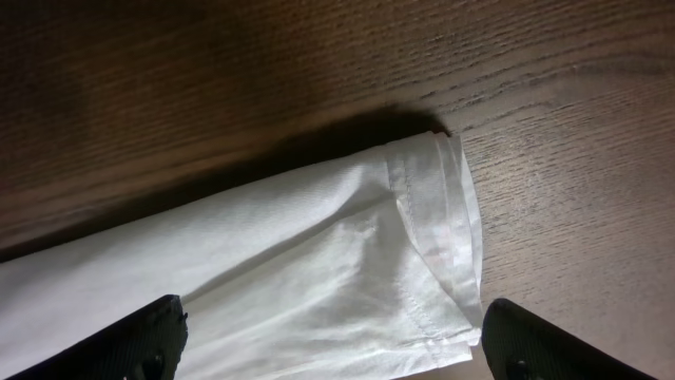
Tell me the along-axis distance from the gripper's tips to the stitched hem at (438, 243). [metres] About 0.045 metres.
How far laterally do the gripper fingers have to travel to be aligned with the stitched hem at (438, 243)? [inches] It comes to 1.6 inches right.
